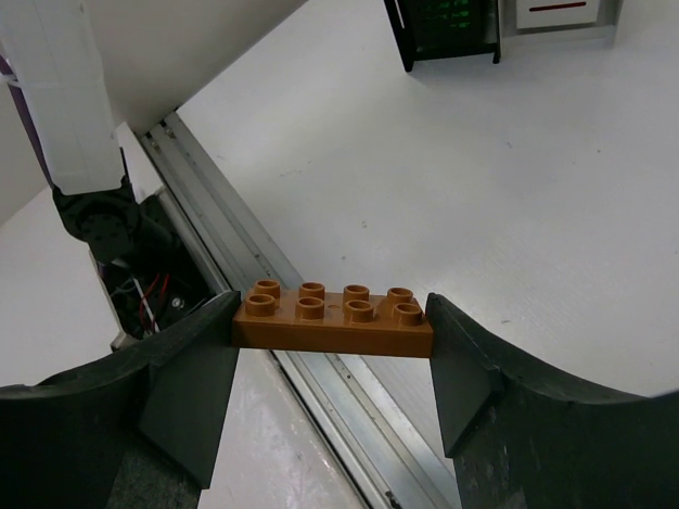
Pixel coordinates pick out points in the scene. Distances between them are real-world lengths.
- the spot at [9, 137] distance from the spot at [165, 468]: 28.0 inches.
- farther from lens, the spot at [439, 128] or the spot at [9, 137]: The spot at [9, 137].
- farther target (the spot at [536, 223], the spot at [38, 90]): The spot at [536, 223].
- measured distance the spot at [283, 488] to the spot at [38, 90]: 13.9 inches.
- foreground pick, the spot at [73, 205] vs the spot at [165, 468]: The spot at [165, 468].
- estimated depth of the spot at [283, 488]: 13.5 inches.
- Euclidean distance the spot at [439, 128] to the spot at [536, 223]: 5.9 inches.
